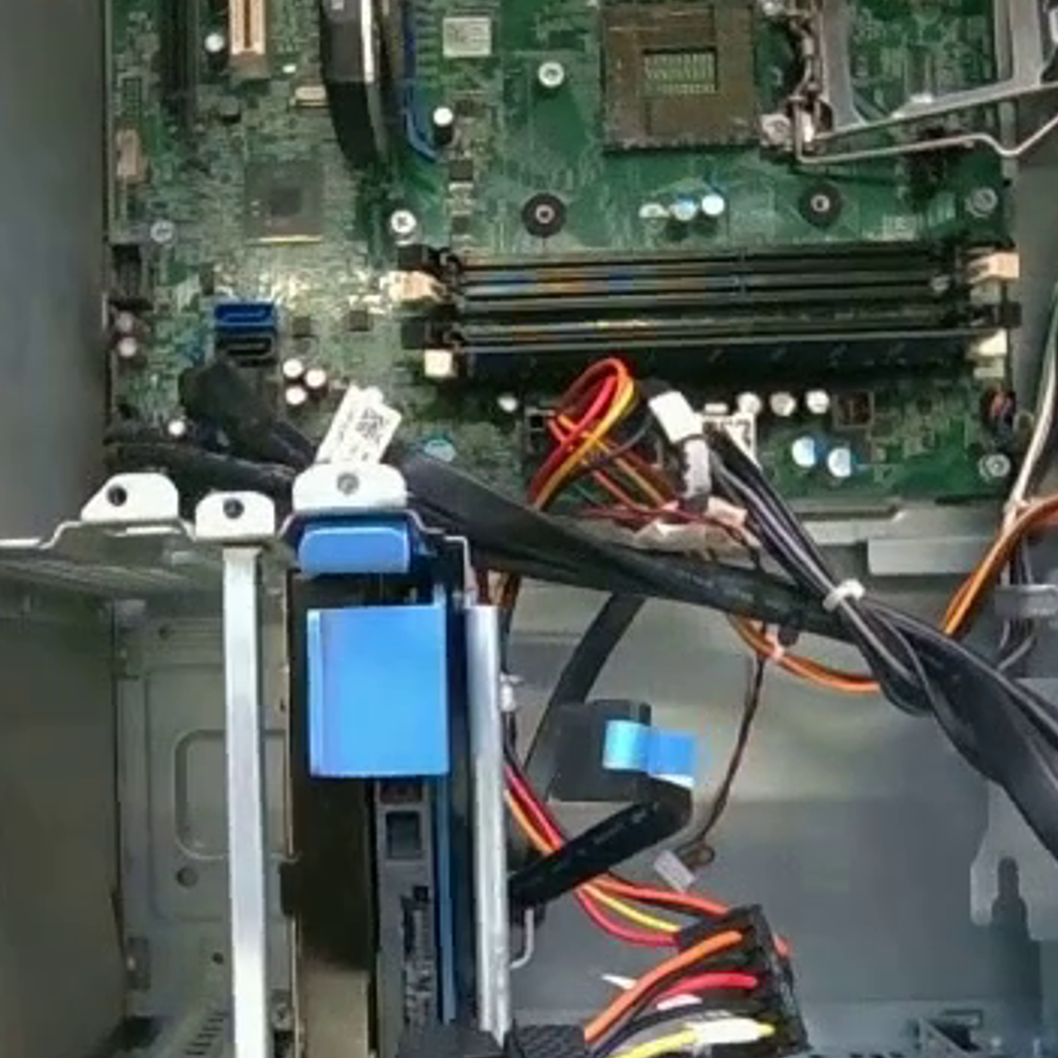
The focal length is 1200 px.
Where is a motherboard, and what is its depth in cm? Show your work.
Pixel: (459, 143)
Endpoints: (113, 195), (1008, 195)
Size in the image = 1008 - 113 = 895 px
Actual size ≈ 24.4 cm
Depth = focal length * actual size / size in the image = 1200 * 24.4 / 895 = 32.7 cm
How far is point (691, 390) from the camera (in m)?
0.313
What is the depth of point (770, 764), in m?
0.337
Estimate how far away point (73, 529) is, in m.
0.189
